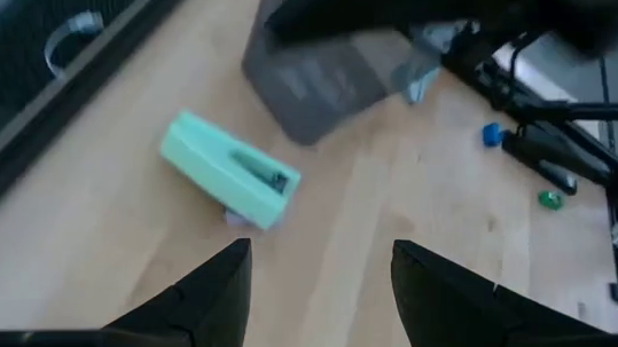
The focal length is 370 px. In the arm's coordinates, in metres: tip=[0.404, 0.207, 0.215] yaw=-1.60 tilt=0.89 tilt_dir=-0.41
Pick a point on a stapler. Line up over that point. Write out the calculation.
Stapler: pixel (248, 180)
Spot straight below the gripper: (184, 325)
Error right in the image: about 0.029 m
Error up in the image: about 0.108 m
Image right, in the arm's axes = (cos(yaw), sin(yaw)) = (cos(-1.60), sin(-1.60)) = (-0.029, -1.000)
Image up, in the arm's axes = (-sin(yaw), cos(yaw)) = (1.000, -0.029)
Move = error right * image right + error up * image up = 0.029 * (-0.029, -1.000) + 0.108 * (1.000, -0.029) = (0.107, -0.032) m
Goal = tip + move = (0.404, 0.207) + (0.107, -0.032) = (0.511, 0.175) m
Length of the move = sqrt(0.107^2 + (-0.032)^2) = 0.112 m
Lined up already (within 0.02 m)? 0.112 >= 0.02, so no
